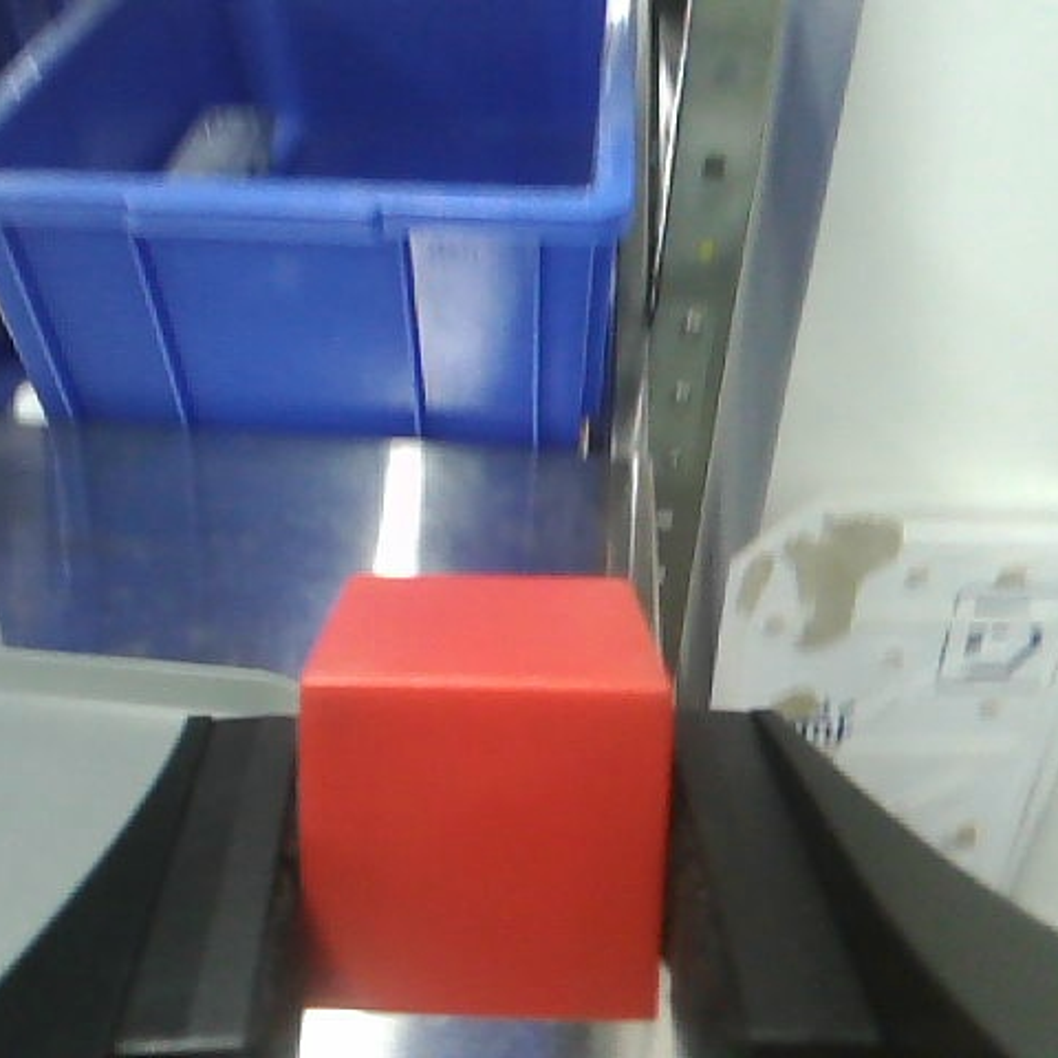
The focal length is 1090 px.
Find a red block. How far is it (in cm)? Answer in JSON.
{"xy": [488, 715], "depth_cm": 9.6}
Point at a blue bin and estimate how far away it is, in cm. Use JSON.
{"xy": [404, 276], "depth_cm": 53.5}
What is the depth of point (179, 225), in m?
0.51
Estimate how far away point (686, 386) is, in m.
0.69
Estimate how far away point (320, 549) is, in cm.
51.7
